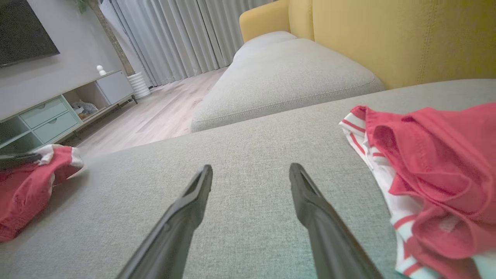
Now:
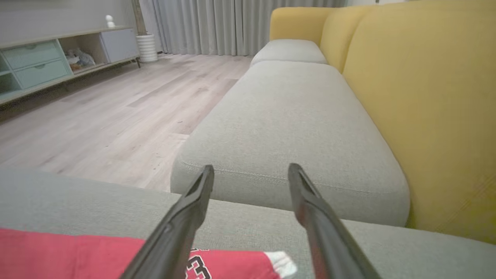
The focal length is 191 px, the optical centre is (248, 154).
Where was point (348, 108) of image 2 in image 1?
[320, 52]
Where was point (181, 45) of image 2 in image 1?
[168, 74]
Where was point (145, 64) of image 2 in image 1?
[140, 100]
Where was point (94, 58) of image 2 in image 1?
[96, 105]
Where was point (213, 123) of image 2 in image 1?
[213, 93]
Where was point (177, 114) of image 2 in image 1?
[181, 124]
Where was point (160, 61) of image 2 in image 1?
[153, 93]
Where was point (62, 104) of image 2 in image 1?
[79, 148]
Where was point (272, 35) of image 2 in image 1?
[246, 37]
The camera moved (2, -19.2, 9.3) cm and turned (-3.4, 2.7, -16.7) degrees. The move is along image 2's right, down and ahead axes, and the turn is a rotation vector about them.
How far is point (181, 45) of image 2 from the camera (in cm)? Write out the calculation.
In image 1: (168, 74)
Lens distortion: small
Corrected for the turn = (168, 74) rotated by (3.4, -2.7, 16.7) degrees = (184, 37)
Parallax in y = 37 - 45 = -8 px, too small to triangulate
Depth: about 329.2 cm
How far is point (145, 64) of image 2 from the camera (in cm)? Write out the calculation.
In image 1: (140, 100)
Lens distortion: small
Corrected for the turn = (140, 100) rotated by (3.4, -2.7, 16.7) degrees = (148, 54)
Parallax in y = 54 - 64 = -10 px
Pixels from centre = 54 - 154 = -100 px
Depth = (focal length * move down - pixels from centre * move ahead) / parallax = (191 * (-19.2) - (-100) * 9.3) / (-10) = (-3667.2 - (-930)) / (-10) = -2737.2 / (-10) = 273.7 cm
